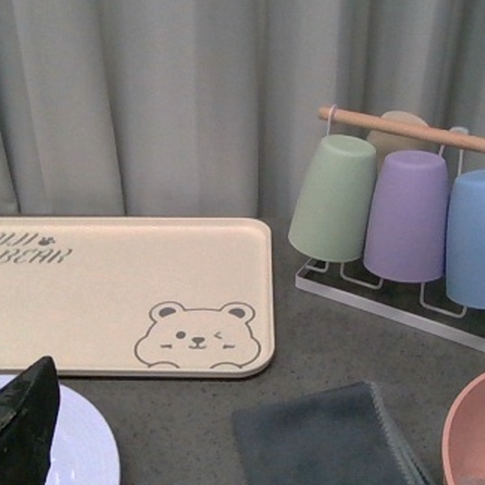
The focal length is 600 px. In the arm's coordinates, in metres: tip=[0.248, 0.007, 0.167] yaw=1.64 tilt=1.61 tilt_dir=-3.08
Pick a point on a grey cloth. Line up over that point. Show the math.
Grey cloth: pixel (339, 469)
Spot straight below the gripper: below the picture
Offset right in the picture ≈ 0.055 m
Offset up in the picture ≈ 0.223 m
Picture right, in the arm's axes = (cos(yaw), sin(yaw)) = (cos(1.64), sin(1.64)) = (-0.069, 0.998)
Picture up, in the arm's axes = (-sin(yaw), cos(yaw)) = (-0.998, -0.069)
Move = offset right × picture right + offset up × picture up = 0.055 × (-0.069, 0.998) + 0.223 × (-0.998, -0.069) = (-0.226, 0.040) m
Target = tip + move = (0.248, 0.007) + (-0.226, 0.040) = (0.022, 0.047) m
Distance to move = √((-0.226)² + 0.040²) = 0.230 m
Lined up before moving (within 0.02 m)? 0.230 ≥ 0.02, so no
